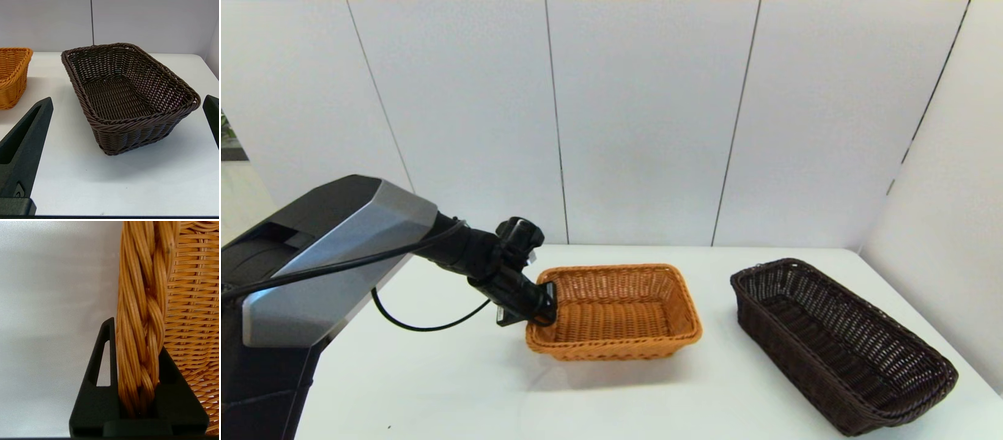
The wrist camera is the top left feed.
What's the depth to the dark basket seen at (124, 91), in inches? Approximately 19.5 in.
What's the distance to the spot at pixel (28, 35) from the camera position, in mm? Approximately 666 mm.
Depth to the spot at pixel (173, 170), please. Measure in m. Approximately 0.319 m.
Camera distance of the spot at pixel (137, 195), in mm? Approximately 285 mm.
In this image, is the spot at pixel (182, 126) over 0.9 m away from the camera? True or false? False.
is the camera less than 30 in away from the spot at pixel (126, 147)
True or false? True.
